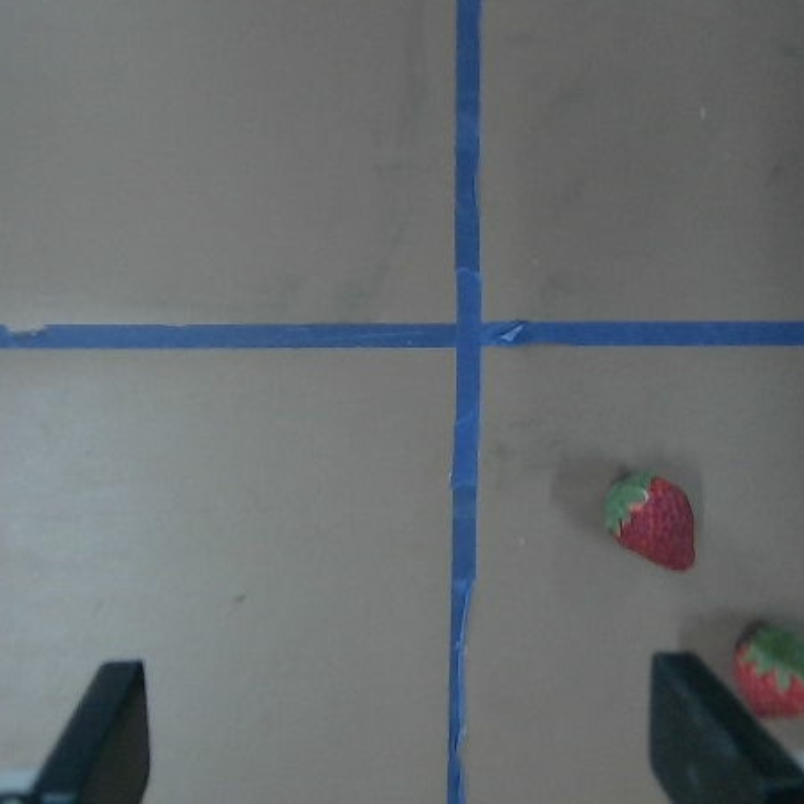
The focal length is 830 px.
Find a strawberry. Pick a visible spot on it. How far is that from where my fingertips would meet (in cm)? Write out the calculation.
Where the fingertips would meet: pixel (393, 677), depth ≈ 16.0 cm
Strawberry: pixel (646, 508), depth ≈ 31.5 cm
Forward = object depth − fingertip depth = 31.5 − 16.0 = 15.5 cm
Right of the fingertips ≈ 10.8 cm
Down from the fingertips ≈ -0.8 cm
Straight-line distance = √(forward² + right² + down²) = √(15.5² + 10.8² + (-0.8)²) = 18.9 cm
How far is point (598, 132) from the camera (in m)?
0.333
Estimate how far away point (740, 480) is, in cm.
33.8
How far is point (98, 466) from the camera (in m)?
0.342
